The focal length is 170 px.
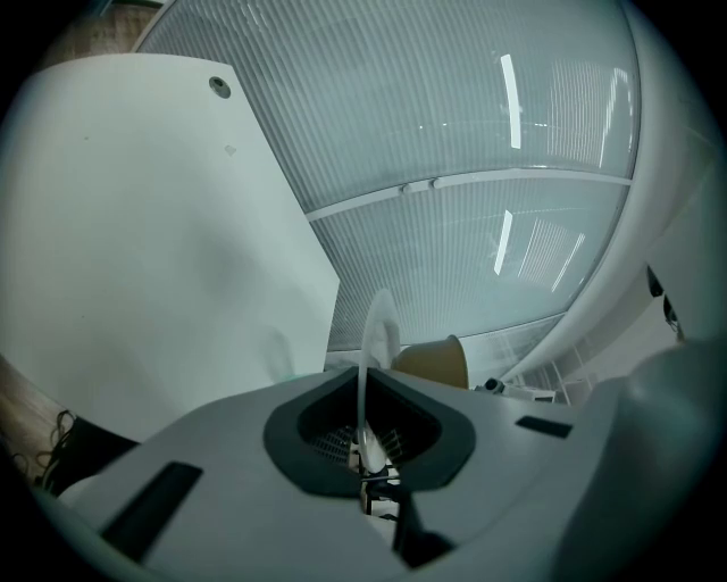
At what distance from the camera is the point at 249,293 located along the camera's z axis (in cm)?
28.5

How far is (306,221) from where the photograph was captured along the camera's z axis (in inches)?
20.23

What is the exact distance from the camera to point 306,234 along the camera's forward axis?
506mm

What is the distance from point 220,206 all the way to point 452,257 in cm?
80.2

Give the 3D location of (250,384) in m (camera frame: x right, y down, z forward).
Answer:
(-0.201, 0.170, 0.248)

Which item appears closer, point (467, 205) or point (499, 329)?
point (467, 205)

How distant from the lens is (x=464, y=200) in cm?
52.4

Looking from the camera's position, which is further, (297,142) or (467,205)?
(467,205)

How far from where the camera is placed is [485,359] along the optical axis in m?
1.496

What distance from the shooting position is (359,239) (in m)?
0.668

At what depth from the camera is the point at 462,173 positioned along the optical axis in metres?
0.443

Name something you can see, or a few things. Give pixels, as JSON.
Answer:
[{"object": "bowl", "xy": [435, 365]}]

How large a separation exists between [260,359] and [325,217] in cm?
51.2

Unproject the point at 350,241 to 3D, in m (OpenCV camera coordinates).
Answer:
(-0.054, -0.192, 0.676)

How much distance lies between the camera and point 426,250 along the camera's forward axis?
0.690m

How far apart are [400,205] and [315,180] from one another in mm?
305

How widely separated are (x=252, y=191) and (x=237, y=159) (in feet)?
0.254

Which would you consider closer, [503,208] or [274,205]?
[274,205]
